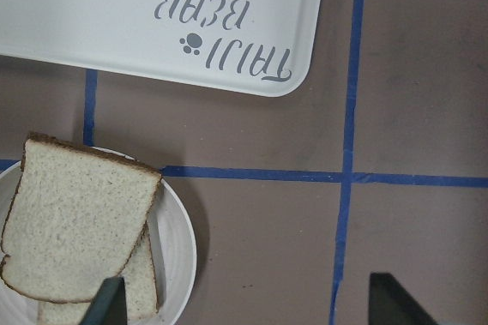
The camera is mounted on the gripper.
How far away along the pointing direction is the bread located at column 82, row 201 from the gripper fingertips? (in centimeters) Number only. 15.5
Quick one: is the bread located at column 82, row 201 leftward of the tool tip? yes
